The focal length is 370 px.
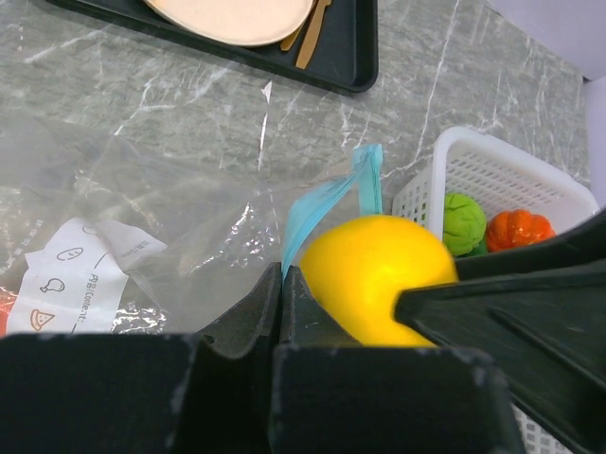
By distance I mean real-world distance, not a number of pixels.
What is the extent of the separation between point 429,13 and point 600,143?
16.89 inches

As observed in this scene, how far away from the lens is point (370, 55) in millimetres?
415

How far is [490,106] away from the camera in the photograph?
0.54m

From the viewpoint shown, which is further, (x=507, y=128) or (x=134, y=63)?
(x=507, y=128)

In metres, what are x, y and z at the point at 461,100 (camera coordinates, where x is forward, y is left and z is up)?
(0.507, -0.221, 0.178)

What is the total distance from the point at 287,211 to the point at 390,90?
0.21m

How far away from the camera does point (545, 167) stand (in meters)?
0.38

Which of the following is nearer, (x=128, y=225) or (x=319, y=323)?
(x=319, y=323)

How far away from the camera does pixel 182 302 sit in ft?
0.99

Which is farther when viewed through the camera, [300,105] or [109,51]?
[300,105]

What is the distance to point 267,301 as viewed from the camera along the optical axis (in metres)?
0.10

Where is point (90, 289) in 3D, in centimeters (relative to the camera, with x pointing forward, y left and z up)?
(27.3, 15.7, -4.5)

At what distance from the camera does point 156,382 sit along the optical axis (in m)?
0.03

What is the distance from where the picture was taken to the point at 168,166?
31.3 cm

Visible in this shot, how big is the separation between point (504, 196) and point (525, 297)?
1.090 feet

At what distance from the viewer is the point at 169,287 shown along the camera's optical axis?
0.30m

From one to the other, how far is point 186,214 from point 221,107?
10.7cm

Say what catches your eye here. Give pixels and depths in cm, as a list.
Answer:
- orange peach (516, 227): 40.9 cm
